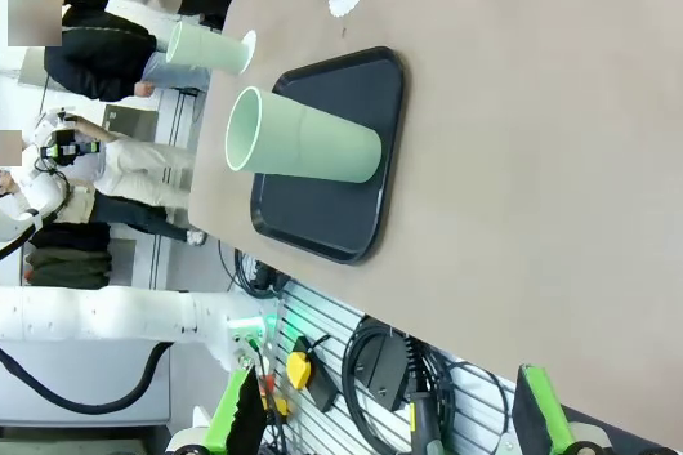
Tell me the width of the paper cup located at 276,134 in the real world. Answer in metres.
0.072 metres
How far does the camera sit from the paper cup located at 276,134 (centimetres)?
43.1 centimetres
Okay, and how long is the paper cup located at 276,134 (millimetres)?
169 millimetres
